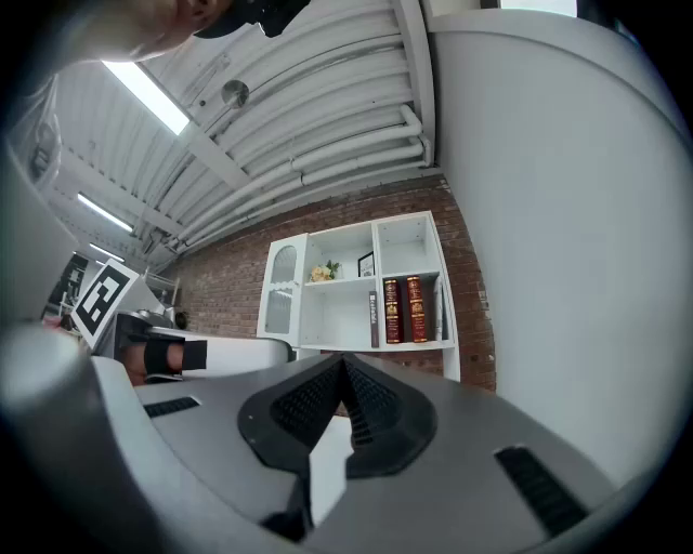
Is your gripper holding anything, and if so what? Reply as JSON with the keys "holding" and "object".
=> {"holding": false, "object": null}
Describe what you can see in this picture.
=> A fisheye view past a grey and black gripper shows a white shelving unit with books, flowers and a small frame against a brick wall, under a white ceiling with pipes and strip lights.
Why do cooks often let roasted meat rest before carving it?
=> Resting helps the meat keep its juices when it is cut.
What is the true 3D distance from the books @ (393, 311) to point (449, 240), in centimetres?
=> 69.7 cm
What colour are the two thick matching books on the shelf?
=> Dark red with gold
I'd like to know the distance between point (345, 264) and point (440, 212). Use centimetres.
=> 79.4 cm
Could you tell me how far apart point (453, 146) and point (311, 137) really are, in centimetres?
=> 119.4 cm
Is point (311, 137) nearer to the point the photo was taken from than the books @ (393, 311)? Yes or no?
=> No
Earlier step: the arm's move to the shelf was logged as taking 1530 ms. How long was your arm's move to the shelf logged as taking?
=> The move was logged as taking 1530 ms.
